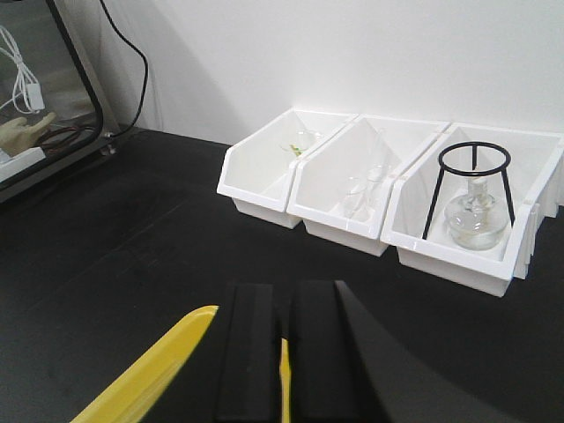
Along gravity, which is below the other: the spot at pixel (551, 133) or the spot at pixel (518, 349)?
spot at pixel (518, 349)
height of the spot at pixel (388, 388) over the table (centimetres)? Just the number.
35.4
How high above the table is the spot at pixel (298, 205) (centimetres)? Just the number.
6.6
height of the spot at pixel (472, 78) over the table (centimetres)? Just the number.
18.2
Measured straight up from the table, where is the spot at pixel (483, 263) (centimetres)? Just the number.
6.4
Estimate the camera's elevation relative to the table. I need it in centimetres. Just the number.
42.1
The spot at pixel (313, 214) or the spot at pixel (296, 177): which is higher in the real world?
spot at pixel (296, 177)
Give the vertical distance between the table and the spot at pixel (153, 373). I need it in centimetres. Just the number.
1.8
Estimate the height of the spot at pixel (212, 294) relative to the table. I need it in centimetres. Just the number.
0.0
